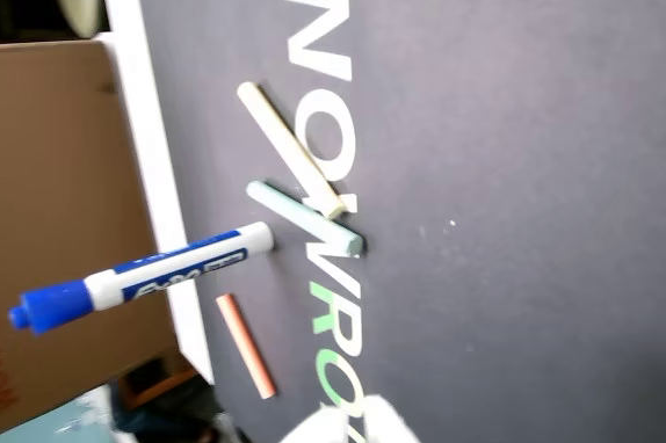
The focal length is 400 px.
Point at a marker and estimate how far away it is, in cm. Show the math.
Pixel: (144, 280)
Opposite edges: (135, 260), (146, 294)
Size in pixels = sqrt((146 - 135)**2 + (294 - 260)**2) = 36 px
Actual size ~ 1.7 cm
Distance = focal length * actual size / size in pixels = 400 * 1.7 / 36 = 18.9 cm
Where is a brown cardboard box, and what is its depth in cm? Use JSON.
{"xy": [51, 198], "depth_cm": 43.9}
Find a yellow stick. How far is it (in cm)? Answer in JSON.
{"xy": [286, 147], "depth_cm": 18.5}
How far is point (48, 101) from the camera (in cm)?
41.8
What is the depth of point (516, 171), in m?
0.115
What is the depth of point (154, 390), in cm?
156.9
